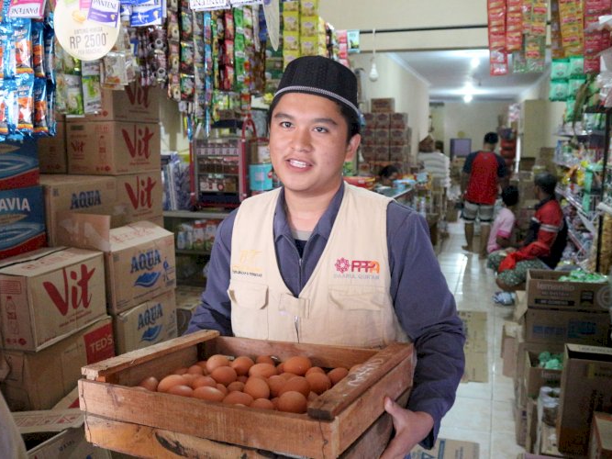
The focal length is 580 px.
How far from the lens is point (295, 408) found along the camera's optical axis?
1.11m

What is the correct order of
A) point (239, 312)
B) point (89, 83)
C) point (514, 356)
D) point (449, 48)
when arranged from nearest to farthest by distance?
point (239, 312), point (89, 83), point (514, 356), point (449, 48)

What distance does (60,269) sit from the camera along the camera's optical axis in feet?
8.66

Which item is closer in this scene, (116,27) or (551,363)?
(116,27)

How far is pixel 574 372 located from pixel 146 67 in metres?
2.60

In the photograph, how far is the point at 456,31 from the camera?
726 centimetres

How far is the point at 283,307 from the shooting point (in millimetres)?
1558

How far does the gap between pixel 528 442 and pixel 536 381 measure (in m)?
0.36

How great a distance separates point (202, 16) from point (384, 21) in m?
4.34

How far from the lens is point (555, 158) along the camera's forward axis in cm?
877

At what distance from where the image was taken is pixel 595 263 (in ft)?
11.7

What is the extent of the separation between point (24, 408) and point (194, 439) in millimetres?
1881

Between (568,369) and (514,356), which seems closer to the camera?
(568,369)

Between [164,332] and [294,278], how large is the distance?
6.99 feet

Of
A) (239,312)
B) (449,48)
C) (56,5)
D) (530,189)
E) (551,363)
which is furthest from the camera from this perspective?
(530,189)

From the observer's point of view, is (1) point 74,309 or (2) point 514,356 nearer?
(1) point 74,309

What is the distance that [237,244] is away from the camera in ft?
5.44

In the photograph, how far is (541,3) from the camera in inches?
174

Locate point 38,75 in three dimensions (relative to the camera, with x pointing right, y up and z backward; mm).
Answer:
(-1066, 612, -2320)

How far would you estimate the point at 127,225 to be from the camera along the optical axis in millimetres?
3449

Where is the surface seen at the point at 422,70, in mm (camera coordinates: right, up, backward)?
(3140, 4287, -15435)

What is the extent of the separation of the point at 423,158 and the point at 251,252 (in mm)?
12164

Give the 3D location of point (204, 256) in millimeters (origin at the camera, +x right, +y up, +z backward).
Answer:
(-857, -228, -4874)
